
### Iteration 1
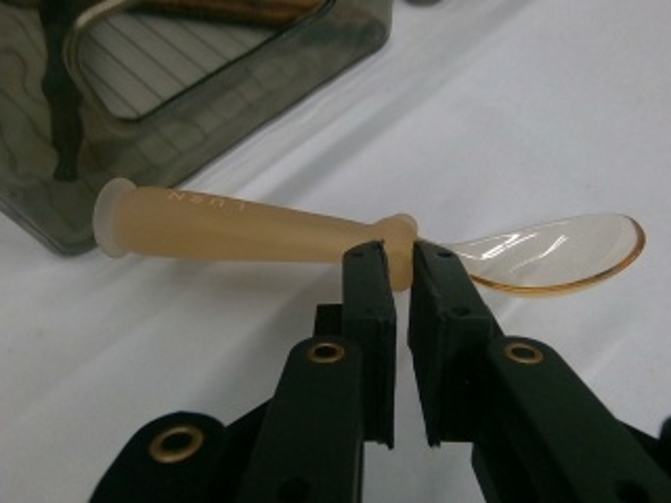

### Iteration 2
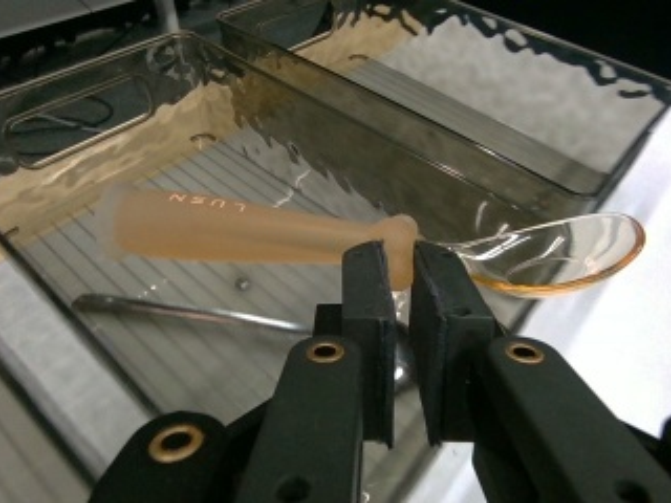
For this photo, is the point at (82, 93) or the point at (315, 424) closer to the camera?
the point at (315, 424)

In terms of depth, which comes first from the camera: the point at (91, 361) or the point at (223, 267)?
the point at (91, 361)

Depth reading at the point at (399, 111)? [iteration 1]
17.0 centimetres

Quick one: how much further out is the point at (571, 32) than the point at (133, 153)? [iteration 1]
5.5 centimetres

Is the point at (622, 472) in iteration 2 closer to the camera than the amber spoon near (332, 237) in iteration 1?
yes

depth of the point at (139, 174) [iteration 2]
30.5 centimetres

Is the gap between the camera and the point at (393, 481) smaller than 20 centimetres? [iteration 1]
yes

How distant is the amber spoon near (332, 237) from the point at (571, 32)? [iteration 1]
15.9 centimetres

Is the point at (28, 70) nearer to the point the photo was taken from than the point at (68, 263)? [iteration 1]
yes

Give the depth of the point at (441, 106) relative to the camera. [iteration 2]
37.3 centimetres

